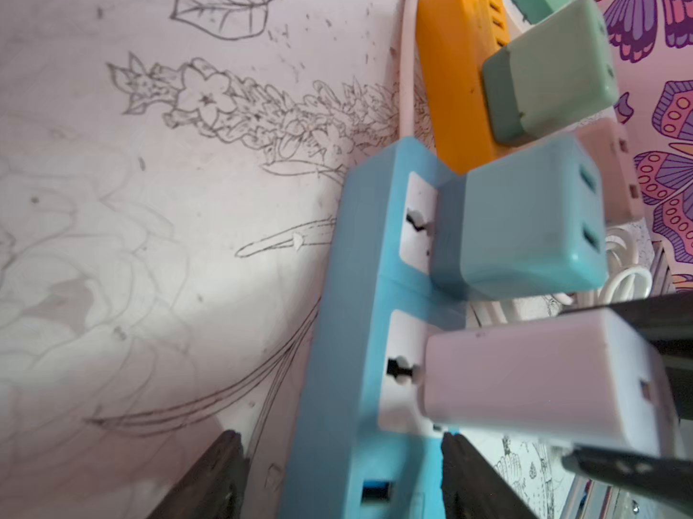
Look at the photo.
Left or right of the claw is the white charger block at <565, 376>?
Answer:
Pretty sure it's right.
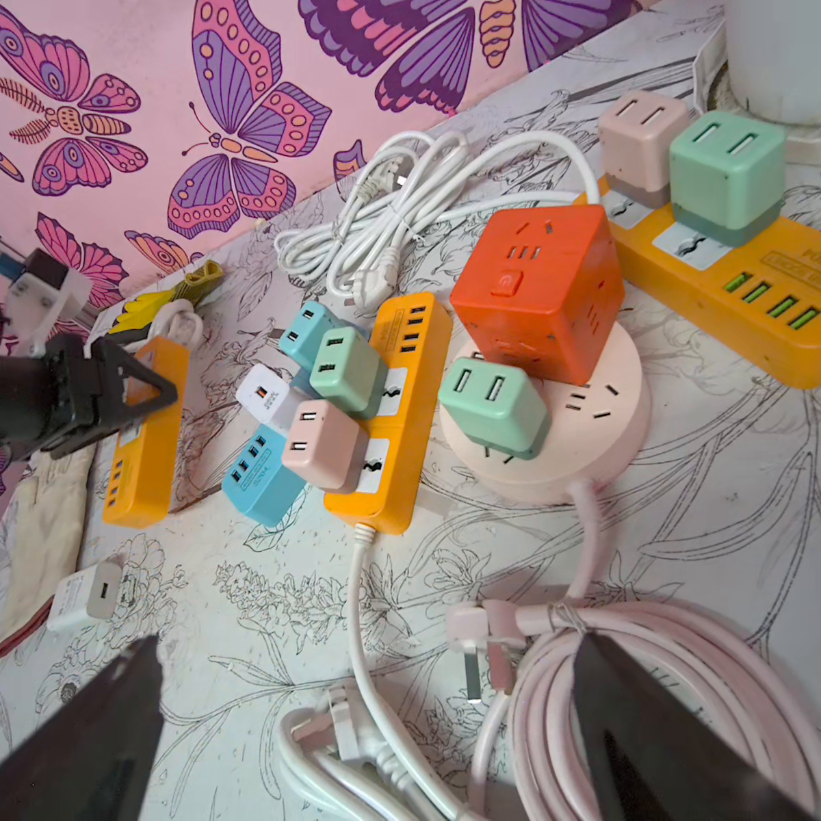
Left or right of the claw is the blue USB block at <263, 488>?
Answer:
Pretty sure it's left.
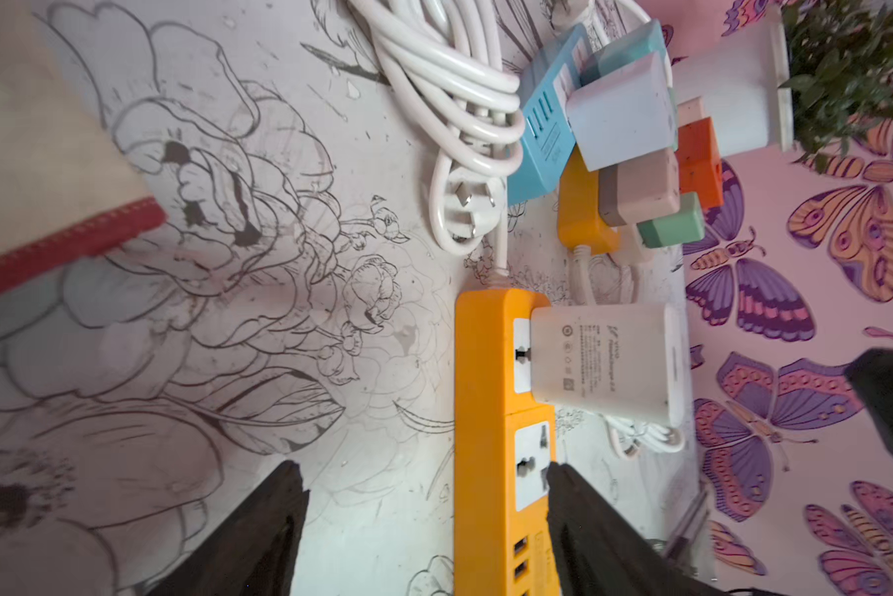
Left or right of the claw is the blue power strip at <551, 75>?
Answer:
Pretty sure it's right.
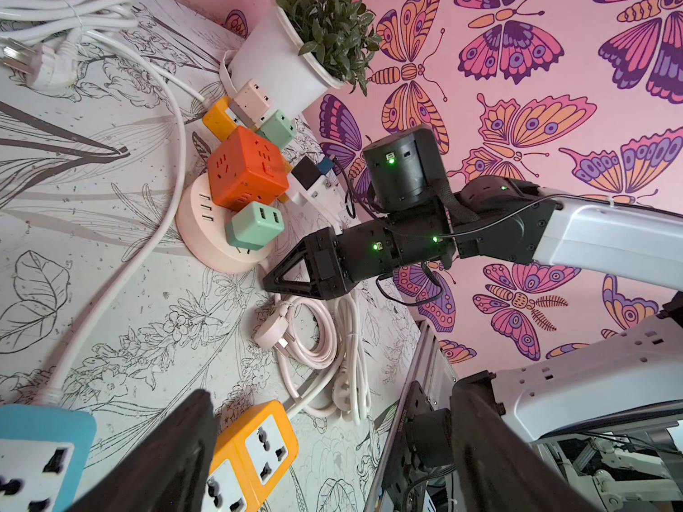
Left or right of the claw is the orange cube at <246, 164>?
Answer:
Pretty sure it's left.
